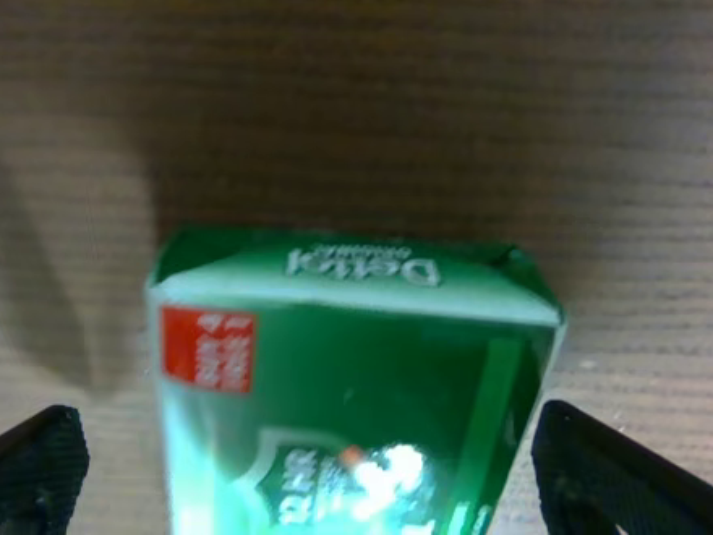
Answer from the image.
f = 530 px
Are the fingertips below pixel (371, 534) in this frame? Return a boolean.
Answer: False
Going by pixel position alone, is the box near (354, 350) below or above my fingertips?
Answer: Above
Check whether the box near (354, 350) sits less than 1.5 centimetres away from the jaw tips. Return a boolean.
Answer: False
